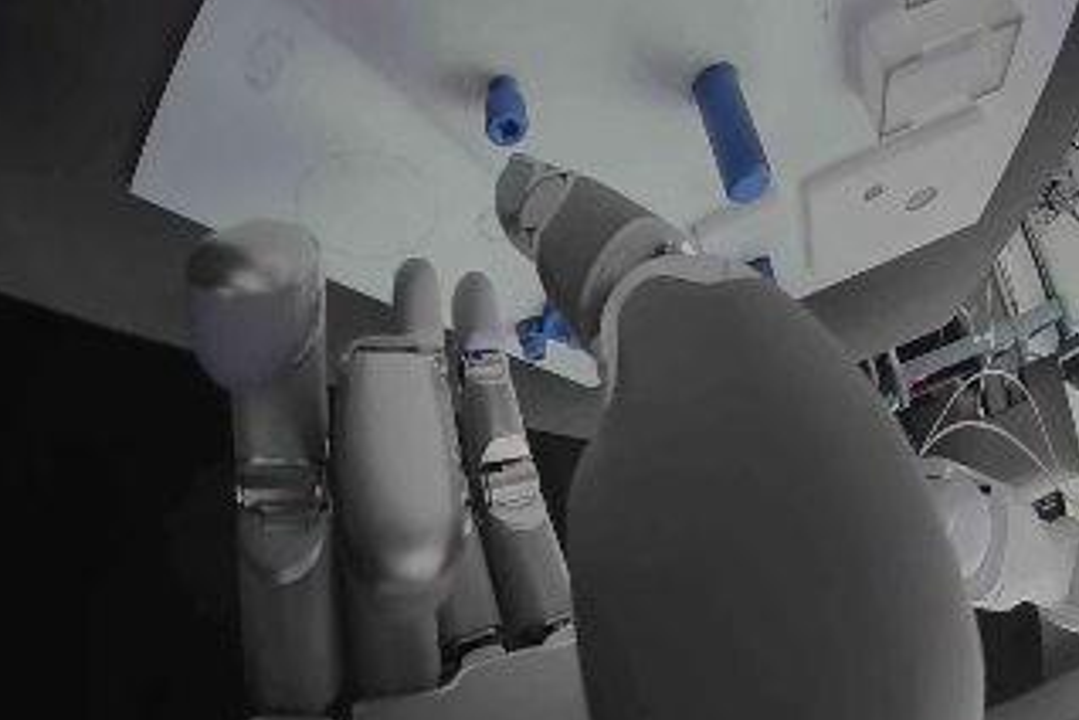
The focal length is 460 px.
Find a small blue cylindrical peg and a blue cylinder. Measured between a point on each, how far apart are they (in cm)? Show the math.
Small blue cylindrical peg: at (503, 106), depth ≈ 12.1 cm
Blue cylinder: at (724, 113), depth ≈ 13.4 cm
Offset across the image ≈ 6.8 cm
Depth offset = 13.4 − 12.1 = 1.3 cm
Total distance = √(offset across the image² + depth offset²) = √(6.8² + 1.3²) = 6.9 cm
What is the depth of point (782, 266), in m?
0.295
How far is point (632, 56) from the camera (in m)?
0.134
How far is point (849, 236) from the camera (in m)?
0.274
